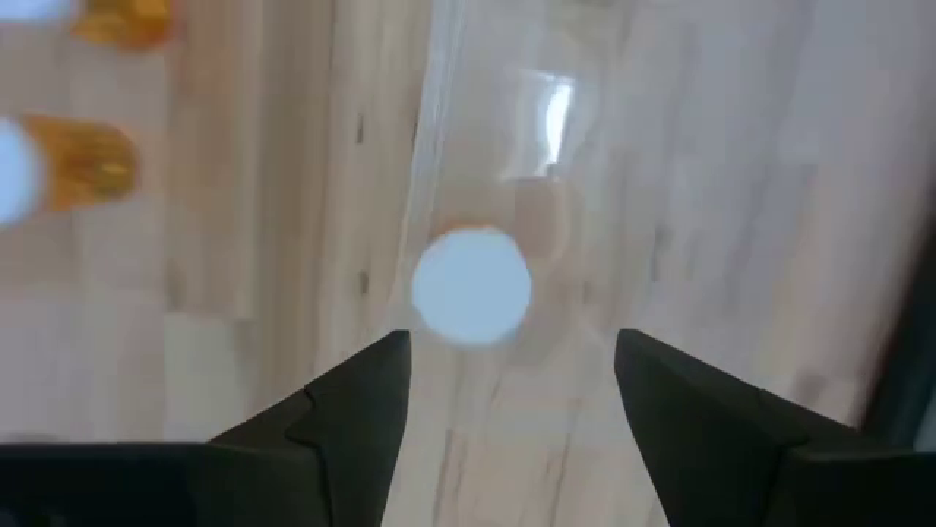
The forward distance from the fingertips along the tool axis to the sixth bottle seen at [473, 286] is 3 inches.
